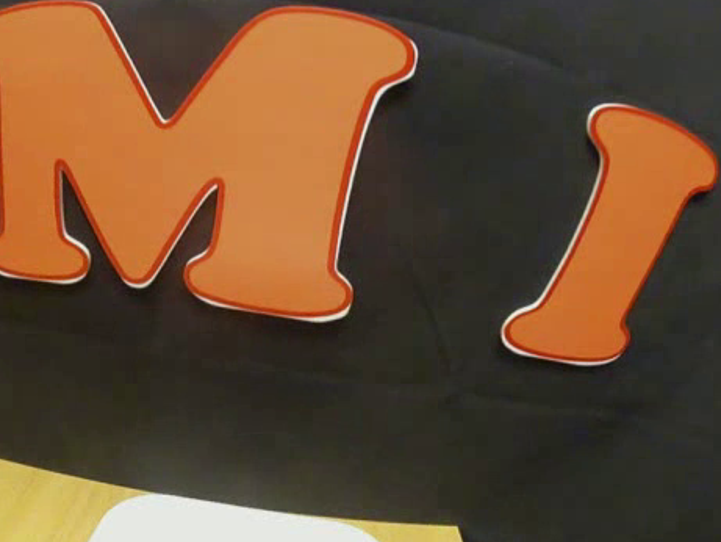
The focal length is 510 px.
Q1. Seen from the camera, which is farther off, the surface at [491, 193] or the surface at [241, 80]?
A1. I'd go with the surface at [491, 193].

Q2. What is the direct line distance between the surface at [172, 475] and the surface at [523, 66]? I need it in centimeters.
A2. I get 63.1 cm.

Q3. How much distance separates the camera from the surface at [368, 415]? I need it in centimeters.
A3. Approximately 51.9 cm.

